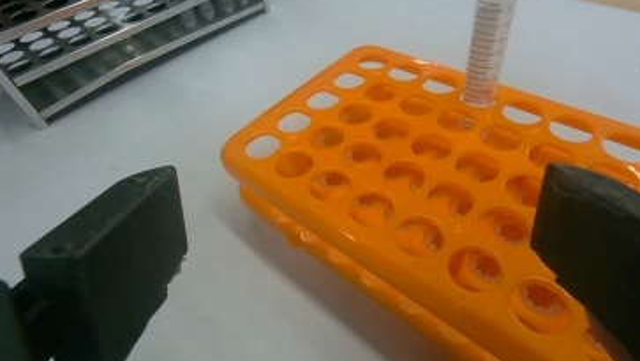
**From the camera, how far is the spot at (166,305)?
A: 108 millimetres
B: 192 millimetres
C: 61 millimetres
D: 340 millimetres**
B: 192 millimetres

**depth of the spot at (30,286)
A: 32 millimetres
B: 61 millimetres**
B: 61 millimetres

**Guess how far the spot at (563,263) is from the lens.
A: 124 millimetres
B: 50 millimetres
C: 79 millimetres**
C: 79 millimetres

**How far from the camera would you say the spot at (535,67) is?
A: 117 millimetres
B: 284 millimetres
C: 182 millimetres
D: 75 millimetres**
B: 284 millimetres

